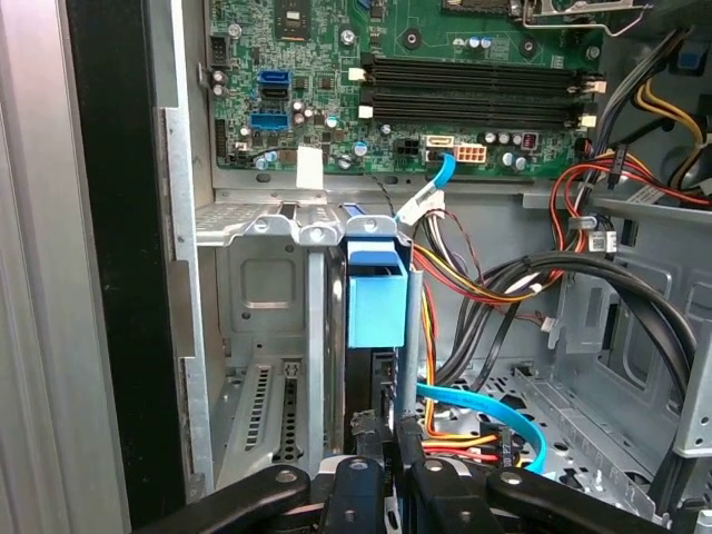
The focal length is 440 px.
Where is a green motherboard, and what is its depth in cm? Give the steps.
Location: (295, 75)
Opposite edges: (213, 89), (581, 89)
Span in the image = 581 - 213 = 368 px
Real span ~ 22.7 cm
Distance = focal length * real span / span in the image = 440 * 22.7 / 368 = 27.1 cm
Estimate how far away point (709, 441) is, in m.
0.183
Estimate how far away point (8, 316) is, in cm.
29.6
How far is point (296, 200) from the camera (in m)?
0.288
